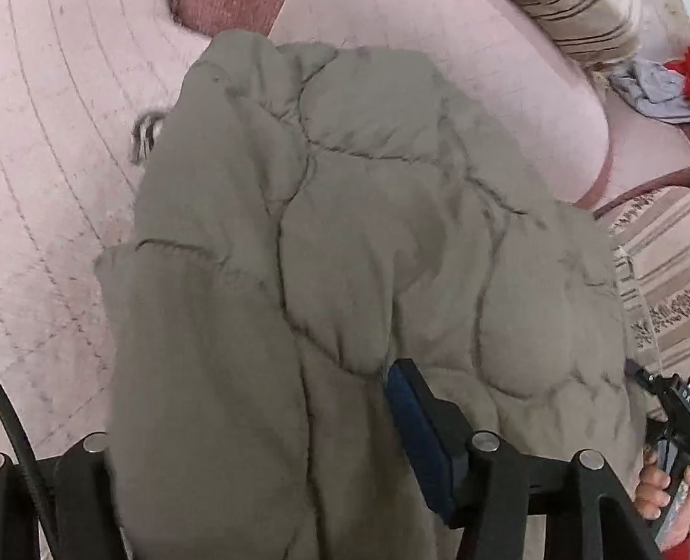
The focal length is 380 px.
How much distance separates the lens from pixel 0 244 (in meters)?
0.136

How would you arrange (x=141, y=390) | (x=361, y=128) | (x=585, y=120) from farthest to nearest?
(x=585, y=120) > (x=361, y=128) > (x=141, y=390)

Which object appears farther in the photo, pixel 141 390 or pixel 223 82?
pixel 223 82

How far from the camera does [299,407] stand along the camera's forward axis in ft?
0.358

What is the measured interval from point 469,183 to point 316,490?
15.7 centimetres

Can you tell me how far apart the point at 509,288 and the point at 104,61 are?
311mm

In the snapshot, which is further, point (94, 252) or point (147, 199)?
point (94, 252)

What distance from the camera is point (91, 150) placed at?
0.618ft

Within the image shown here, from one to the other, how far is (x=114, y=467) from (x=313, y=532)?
5.8cm

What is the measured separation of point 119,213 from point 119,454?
0.160 meters

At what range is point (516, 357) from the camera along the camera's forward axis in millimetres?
157

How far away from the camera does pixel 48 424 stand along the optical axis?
0.411 ft

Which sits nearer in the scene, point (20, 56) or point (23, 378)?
point (23, 378)

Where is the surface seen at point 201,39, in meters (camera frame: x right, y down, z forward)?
(-0.132, -0.236, 0.302)

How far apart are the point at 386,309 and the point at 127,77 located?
255mm

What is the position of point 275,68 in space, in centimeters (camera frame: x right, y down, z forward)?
(-3.0, -10.1, 16.2)

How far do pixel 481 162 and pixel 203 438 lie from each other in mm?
187

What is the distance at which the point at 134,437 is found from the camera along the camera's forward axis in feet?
0.249

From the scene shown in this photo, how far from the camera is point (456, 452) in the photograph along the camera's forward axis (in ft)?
0.259

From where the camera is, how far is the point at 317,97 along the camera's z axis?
0.555 feet

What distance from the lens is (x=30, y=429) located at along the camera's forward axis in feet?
0.389

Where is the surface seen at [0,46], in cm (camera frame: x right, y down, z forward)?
(-24.5, -17.4, 15.4)

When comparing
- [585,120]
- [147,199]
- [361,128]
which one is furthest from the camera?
[585,120]
